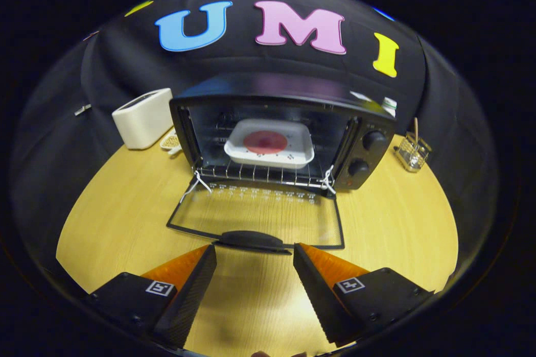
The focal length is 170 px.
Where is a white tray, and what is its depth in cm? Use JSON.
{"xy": [236, 148], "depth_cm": 26.5}
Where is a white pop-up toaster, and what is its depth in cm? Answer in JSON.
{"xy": [142, 118], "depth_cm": 34.1}
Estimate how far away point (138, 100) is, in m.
0.364
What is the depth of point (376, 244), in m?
0.225
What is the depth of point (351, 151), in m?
0.222
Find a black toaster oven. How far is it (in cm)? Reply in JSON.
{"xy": [282, 137], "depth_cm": 28.6}
